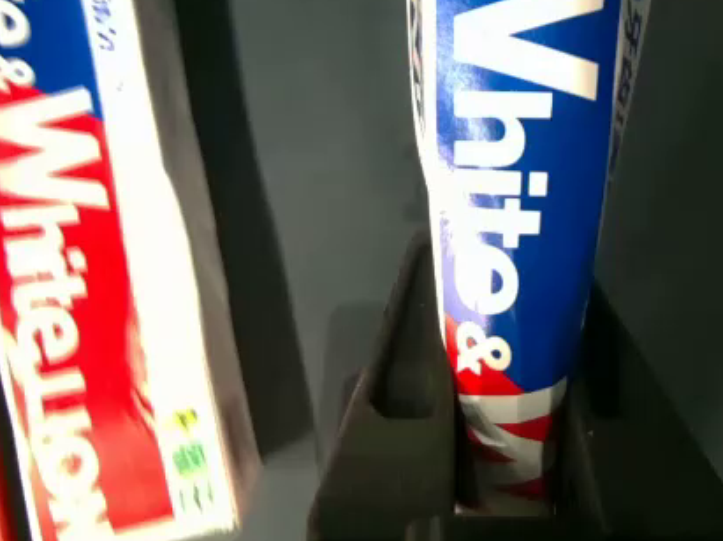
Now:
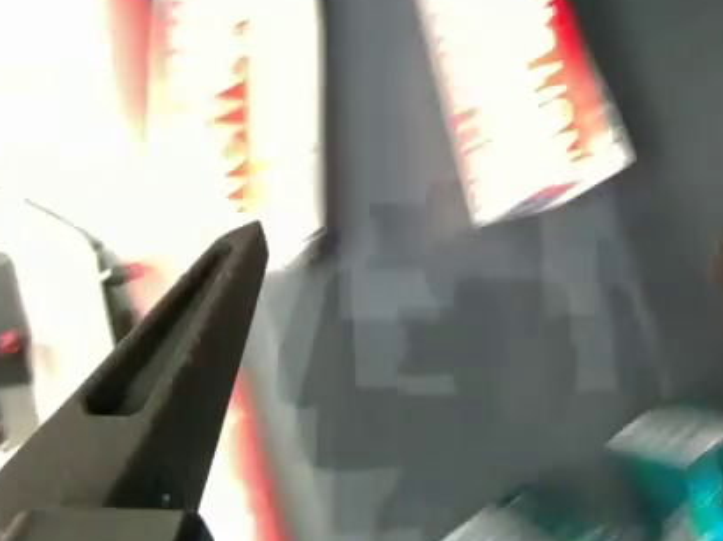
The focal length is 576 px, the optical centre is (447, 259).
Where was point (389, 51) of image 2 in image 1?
[303, 187]
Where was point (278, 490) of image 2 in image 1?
out of view
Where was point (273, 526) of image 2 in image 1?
out of view
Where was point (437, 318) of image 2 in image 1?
hidden
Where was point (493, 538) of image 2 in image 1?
out of view
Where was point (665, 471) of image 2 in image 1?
out of view
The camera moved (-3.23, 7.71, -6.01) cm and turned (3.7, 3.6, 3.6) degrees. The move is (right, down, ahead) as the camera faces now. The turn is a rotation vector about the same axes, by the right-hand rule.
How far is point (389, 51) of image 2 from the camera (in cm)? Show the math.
In image 1: (303, 187)
Lens distortion: small
Corrected for the turn = (303, 187) rotated by (-3.7, -3.6, -3.6) degrees = (262, 234)
Disparity in y = 234 - 51 = 183 px
Pixels from centre = 234 - 259 = -25 px
Depth = (focal length · move down - pixels from centre · move ahead) / disparity = (576 · 7.71 - (-25) · (-6.01)) / 183 = (4440.96 - 150.25) / 183 = 4290.71 / 183 = 23.4 cm
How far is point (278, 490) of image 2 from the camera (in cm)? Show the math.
In image 1: out of view, so can't triangulate
Depth ≈ 20.1 cm
